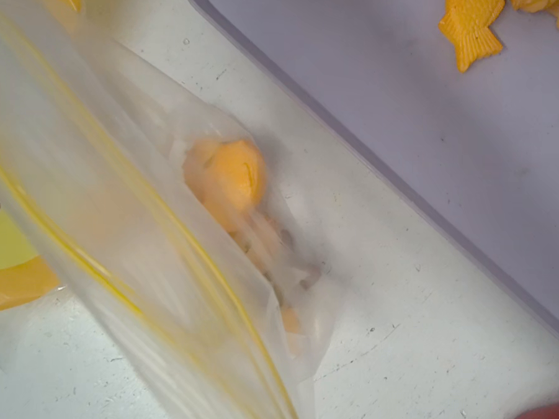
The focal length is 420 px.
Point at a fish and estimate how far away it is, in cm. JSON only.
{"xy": [472, 11], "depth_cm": 26.4}
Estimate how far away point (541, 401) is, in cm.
26.0
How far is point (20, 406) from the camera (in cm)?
26.4
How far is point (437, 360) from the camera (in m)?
0.263
